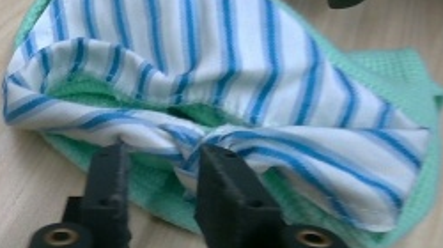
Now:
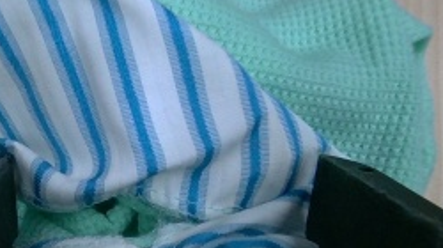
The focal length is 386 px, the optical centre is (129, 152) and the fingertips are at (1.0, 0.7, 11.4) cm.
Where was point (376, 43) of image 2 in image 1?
[410, 86]
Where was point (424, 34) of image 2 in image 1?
out of view
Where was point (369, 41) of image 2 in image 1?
[405, 84]
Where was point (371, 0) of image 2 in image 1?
[407, 60]
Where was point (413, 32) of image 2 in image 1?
[436, 90]
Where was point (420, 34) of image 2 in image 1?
[440, 92]
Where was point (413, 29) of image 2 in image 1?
[436, 88]
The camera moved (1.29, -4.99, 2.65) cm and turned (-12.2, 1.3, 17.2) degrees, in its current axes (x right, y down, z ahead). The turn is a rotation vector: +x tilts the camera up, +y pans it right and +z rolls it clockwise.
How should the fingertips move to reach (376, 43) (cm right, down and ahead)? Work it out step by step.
Match in image 1: (410, 86)
Lens distortion: small
Corrected for the turn = (410, 86) rotated by (12.2, -1.3, -17.2) degrees = (374, -87)
Parallax in y = -87 - 43 = -130 px
Pixels from centre = -87 - 152 = -239 px
Depth = (focal length × move down - pixels from centre × move ahead) / parallax = (386 × (-4.99) - (-239) × 2.65) / (-130) = (-1926.14 - (-633.35)) / (-130) = -1292.79 / (-130) = 9.9 cm
Right of the camera = (x - centre x) × depth / focal length = (376 - 129) × 9.9 / 386 = 6.3 cm
Down from the camera = (y - centre y) × depth / focal length = (43 - 152) × 9.9 / 386 = -2.8 cm
From the fingertips = (right, down, depth) - fingertips = (6.3, -2.8, 9.9) - (1.0, 0.7, 11.4) = (5.3, -3.5, -1.5) cm
Is that point where the fingertips would close? no
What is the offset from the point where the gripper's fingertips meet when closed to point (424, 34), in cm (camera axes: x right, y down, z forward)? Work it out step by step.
Match in image 1: out of view, so can't triangulate
Depth by eye ≈ 11.4 cm
Right of the camera = (x - centre x) × depth / focal length = (424 - 129) × 11.4 / 386 = 8.7 cm
Down from the camera = (y - centre y) × depth / focal length = (34 - 152) × 11.4 / 386 = -3.5 cm
From the fingertips = (right, down, depth) - fingertips = (8.7, -3.5, 11.4) - (1.0, 0.7, 11.4) = (7.7, -4.2, 0.0) cm
Is that point where the fingertips would close? no
